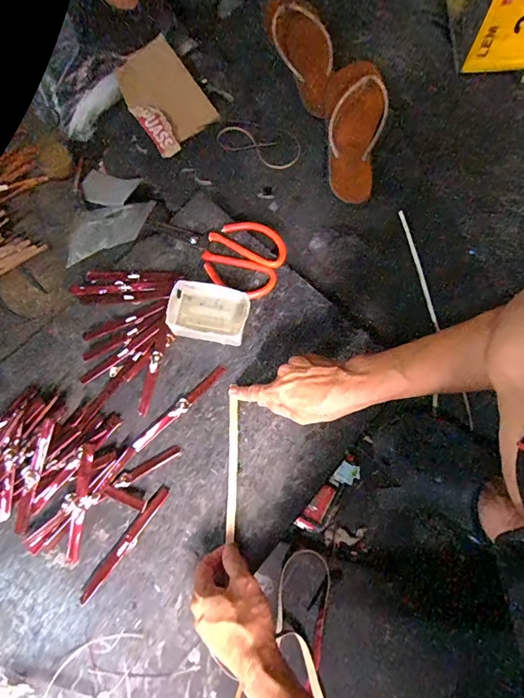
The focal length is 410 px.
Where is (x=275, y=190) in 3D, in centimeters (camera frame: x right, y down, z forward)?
(2.3, -25.7, 67.1)

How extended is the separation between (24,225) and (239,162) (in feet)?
1.180

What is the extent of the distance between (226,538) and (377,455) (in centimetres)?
22.3

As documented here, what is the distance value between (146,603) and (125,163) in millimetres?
645

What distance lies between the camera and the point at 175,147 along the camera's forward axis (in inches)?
26.54

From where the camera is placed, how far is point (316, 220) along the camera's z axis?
2.178ft

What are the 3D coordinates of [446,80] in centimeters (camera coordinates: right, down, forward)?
(33.2, -48.5, 74.8)

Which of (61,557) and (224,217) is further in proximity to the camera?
(224,217)

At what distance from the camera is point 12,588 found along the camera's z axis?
49.4cm

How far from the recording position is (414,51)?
0.744m

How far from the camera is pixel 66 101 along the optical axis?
0.667 m

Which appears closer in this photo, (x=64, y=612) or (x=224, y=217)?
(x=64, y=612)

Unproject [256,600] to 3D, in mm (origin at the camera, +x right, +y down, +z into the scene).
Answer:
(-6, 250, 412)

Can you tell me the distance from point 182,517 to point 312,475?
17.1cm

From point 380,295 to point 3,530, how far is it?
587mm

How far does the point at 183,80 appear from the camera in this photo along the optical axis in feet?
2.224

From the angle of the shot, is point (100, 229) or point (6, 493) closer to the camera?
point (6, 493)

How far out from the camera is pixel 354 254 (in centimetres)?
64.8

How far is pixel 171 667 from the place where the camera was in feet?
1.548

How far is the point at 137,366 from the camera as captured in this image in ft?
1.835

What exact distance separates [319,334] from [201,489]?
0.260m
